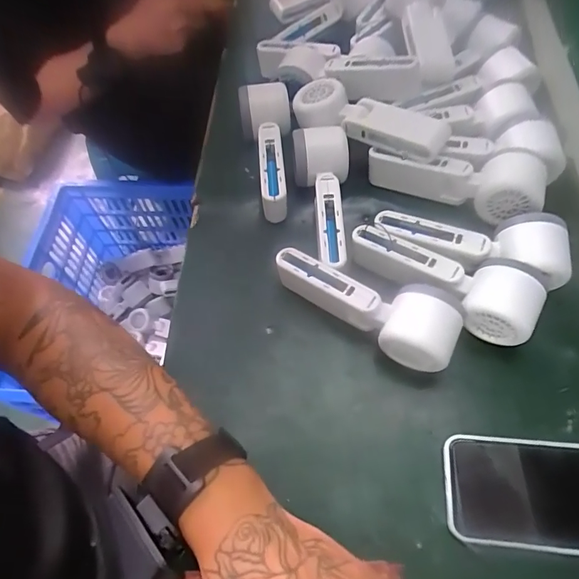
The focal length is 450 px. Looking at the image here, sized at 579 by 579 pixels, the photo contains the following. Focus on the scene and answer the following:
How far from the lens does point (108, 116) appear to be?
44.37 inches

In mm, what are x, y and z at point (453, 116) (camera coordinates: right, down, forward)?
(169, -178, 461)

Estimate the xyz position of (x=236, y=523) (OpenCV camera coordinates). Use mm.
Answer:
(-31, 137, 262)

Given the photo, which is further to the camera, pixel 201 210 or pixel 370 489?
pixel 201 210

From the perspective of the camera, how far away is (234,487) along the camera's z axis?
0.280m

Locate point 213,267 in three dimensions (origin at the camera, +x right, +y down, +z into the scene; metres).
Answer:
(-0.079, -0.022, 0.465)

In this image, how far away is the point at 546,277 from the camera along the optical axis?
370mm

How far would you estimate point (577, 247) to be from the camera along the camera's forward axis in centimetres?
40.9

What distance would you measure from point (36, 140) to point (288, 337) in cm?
127.7

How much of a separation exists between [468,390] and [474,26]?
41.2cm

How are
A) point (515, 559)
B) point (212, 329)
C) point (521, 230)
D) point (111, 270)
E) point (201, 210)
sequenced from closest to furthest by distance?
point (515, 559) → point (521, 230) → point (212, 329) → point (201, 210) → point (111, 270)

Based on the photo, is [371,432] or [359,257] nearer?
[371,432]

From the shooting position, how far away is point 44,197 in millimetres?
1369

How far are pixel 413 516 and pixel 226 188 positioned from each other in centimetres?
36.2

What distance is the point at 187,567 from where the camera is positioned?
292mm

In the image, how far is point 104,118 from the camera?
1.136 metres

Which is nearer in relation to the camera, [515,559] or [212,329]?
[515,559]

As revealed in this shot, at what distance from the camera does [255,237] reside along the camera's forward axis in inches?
18.45

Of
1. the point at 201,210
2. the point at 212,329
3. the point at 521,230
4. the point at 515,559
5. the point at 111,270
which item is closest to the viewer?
the point at 515,559

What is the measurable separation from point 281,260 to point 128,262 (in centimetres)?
73.4

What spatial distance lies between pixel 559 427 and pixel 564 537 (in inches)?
3.14

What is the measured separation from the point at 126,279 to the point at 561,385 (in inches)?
35.96

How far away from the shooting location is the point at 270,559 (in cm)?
25.0
